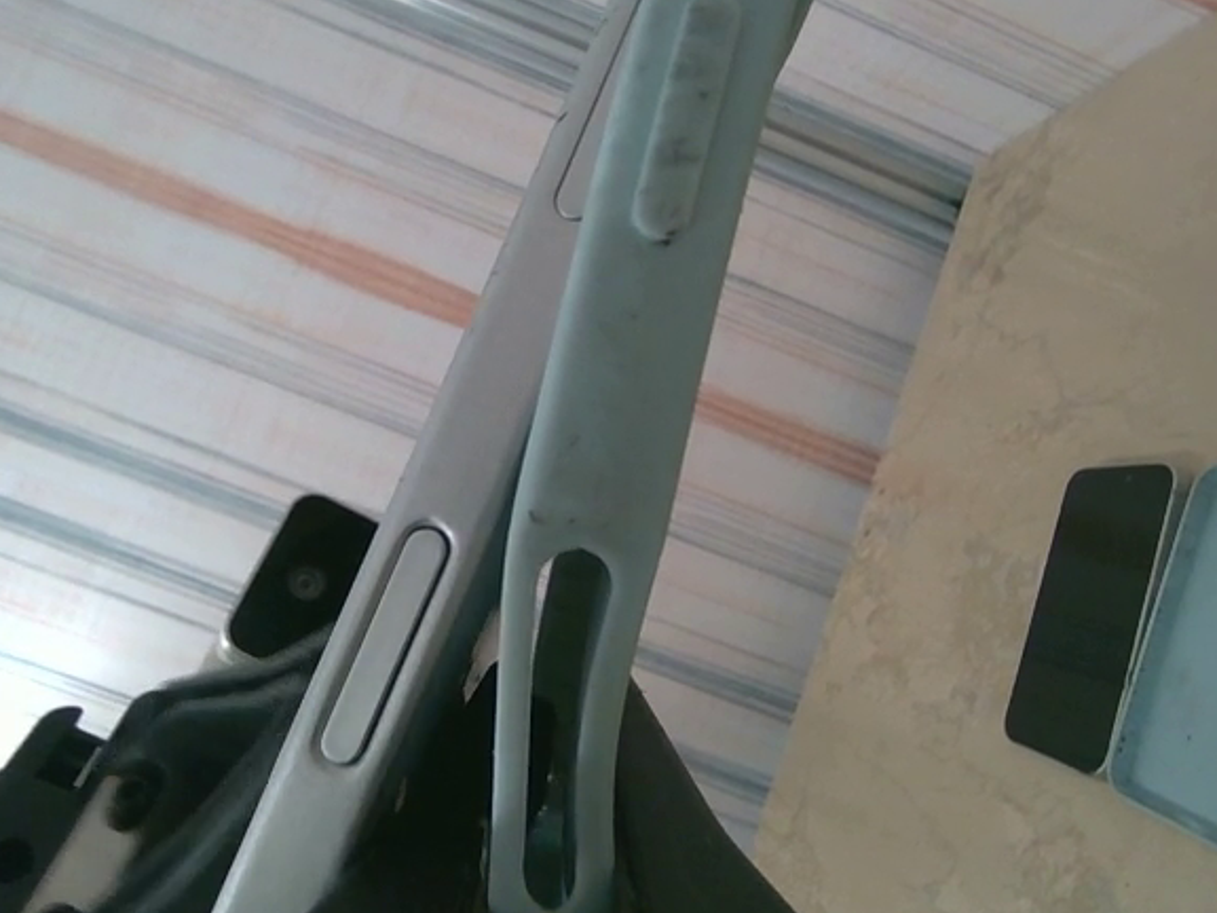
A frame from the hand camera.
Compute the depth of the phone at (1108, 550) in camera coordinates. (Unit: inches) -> 16
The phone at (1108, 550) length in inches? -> 6
